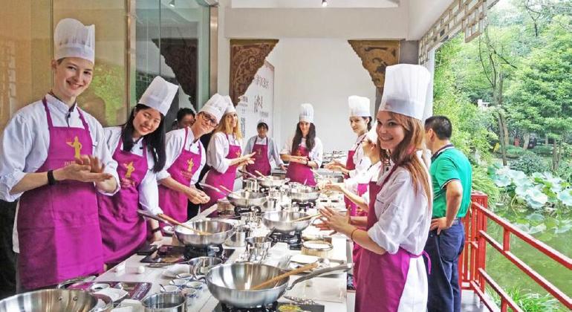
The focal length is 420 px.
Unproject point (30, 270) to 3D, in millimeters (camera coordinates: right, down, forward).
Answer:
(-1140, 513, 1884)

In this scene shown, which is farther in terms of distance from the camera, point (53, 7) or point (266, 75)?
point (266, 75)

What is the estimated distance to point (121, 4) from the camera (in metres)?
3.39

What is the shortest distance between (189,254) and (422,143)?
1.17m

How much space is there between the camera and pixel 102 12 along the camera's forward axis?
3.13m

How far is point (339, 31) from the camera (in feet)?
18.3

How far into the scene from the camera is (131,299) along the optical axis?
1498 millimetres

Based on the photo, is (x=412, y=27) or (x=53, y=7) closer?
(x=53, y=7)

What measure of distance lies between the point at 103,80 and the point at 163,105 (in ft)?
2.94

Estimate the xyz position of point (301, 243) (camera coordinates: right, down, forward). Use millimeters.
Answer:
(83, 474, 2287)

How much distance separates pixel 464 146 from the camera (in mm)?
7309

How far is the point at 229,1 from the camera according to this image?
235 inches

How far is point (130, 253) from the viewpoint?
7.69ft

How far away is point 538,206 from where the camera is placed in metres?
6.79

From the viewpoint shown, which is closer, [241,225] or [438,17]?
[241,225]

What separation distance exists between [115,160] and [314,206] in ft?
5.24

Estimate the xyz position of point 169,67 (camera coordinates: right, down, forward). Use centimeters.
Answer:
(-130, -98, 470)

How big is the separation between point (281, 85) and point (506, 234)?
28.0 feet

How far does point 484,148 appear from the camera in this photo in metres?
7.55

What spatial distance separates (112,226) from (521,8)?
655 centimetres

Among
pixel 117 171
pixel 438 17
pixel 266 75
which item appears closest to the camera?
pixel 117 171

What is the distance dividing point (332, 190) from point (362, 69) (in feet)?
23.8

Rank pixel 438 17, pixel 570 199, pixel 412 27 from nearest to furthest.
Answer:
pixel 438 17 < pixel 412 27 < pixel 570 199
